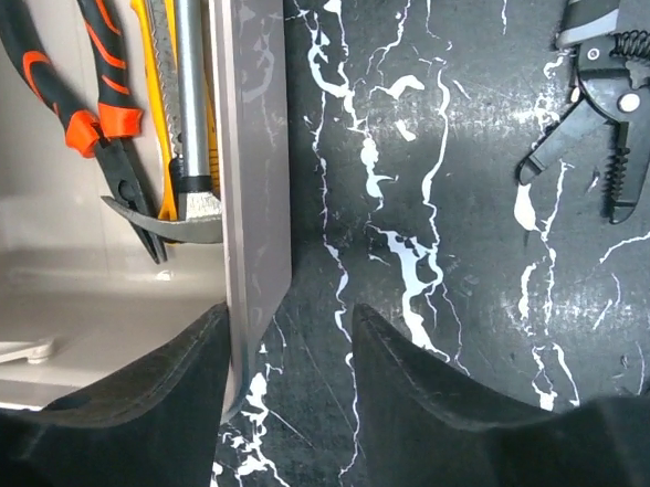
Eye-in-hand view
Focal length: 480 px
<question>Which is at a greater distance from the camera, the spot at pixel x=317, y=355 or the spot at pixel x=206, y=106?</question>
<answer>That would be the spot at pixel x=317, y=355.</answer>
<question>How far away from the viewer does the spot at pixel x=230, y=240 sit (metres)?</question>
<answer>About 0.136 metres from the camera.</answer>
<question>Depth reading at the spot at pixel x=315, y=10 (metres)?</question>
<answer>I'd estimate 0.227 metres.</answer>
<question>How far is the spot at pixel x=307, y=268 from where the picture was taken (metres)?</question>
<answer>Roughly 0.251 metres.</answer>
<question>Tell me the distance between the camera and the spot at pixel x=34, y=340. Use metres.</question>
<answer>The spot at pixel x=34, y=340 sits about 0.195 metres away.</answer>
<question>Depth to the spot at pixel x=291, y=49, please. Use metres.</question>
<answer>Estimated at 0.233 metres.</answer>
